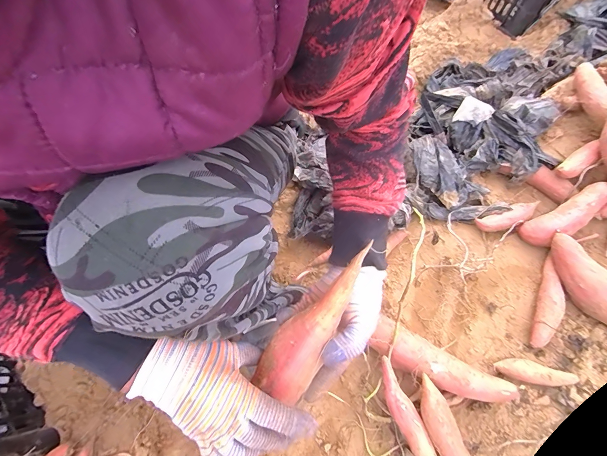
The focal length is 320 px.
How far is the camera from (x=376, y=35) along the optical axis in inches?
6.81

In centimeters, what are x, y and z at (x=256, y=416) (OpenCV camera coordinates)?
(-4.1, 16.4, 27.5)

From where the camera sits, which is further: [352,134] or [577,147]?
[577,147]

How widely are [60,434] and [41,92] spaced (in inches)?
25.44

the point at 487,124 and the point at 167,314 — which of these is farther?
the point at 487,124

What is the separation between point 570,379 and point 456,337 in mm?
162

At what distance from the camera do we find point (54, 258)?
0.522 ft

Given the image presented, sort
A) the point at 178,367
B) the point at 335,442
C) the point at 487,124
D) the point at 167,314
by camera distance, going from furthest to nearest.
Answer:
the point at 487,124, the point at 335,442, the point at 178,367, the point at 167,314

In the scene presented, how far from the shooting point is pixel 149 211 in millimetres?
158

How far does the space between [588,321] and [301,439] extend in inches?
20.18

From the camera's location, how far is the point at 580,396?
47.1 centimetres

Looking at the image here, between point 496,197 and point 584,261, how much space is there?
7.60 inches

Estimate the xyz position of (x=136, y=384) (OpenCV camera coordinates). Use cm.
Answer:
(-15.0, 14.1, 28.3)

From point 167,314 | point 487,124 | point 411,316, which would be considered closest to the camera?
point 167,314

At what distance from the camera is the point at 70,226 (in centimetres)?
15.5

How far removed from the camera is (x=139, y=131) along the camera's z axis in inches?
5.46

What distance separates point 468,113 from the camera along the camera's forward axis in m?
0.690

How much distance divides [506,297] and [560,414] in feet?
0.594

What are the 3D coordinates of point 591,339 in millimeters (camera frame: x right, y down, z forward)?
(467, 181, 511)

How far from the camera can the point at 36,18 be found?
0.106 meters

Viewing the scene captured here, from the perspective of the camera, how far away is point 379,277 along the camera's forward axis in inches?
13.86

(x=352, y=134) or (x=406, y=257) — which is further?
(x=406, y=257)

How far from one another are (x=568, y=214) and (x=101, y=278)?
72.6 centimetres
